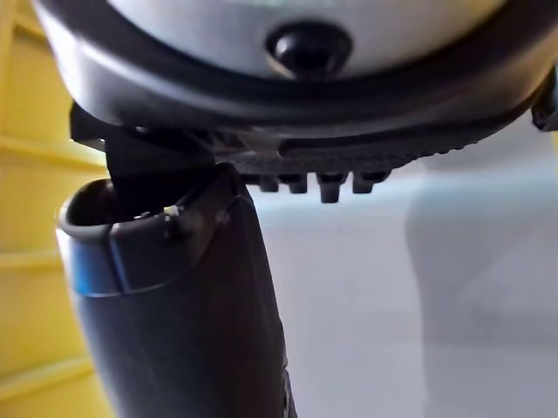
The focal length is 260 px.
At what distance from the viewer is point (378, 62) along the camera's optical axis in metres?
0.05

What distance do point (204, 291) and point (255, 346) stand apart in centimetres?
2.5

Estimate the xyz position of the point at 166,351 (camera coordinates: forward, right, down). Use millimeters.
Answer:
(62, -28, 32)

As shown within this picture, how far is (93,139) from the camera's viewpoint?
0.07m

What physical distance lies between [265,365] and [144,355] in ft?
0.11

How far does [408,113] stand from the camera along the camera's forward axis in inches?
2.13

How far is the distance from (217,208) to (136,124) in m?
0.03

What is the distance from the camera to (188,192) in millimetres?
64

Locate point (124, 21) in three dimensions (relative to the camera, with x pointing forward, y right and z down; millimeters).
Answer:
(47, -29, -35)

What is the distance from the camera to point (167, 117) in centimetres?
5.8

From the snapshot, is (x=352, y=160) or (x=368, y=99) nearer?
(x=368, y=99)

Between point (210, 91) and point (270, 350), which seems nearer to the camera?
point (210, 91)

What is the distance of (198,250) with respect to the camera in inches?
2.38

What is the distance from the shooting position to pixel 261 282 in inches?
3.14

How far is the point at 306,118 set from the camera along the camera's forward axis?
5.6cm

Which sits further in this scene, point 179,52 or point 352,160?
point 352,160

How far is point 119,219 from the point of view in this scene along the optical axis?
0.07 meters

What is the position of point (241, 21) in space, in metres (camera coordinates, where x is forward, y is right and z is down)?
(0.044, -0.007, -0.032)

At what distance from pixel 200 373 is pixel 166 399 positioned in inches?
0.43

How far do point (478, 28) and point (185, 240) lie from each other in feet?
0.22
